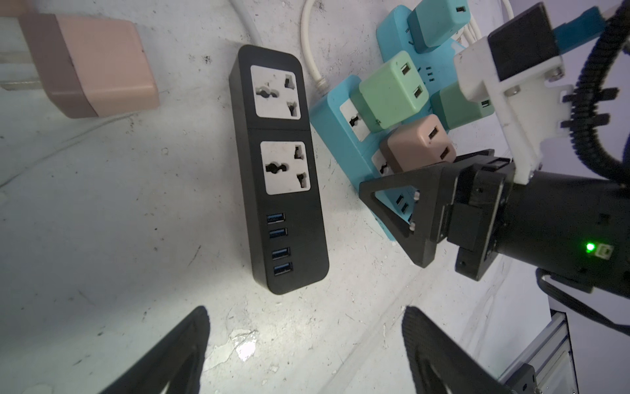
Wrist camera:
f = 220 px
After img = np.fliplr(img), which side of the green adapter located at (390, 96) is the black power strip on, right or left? right
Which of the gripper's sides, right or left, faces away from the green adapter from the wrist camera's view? left
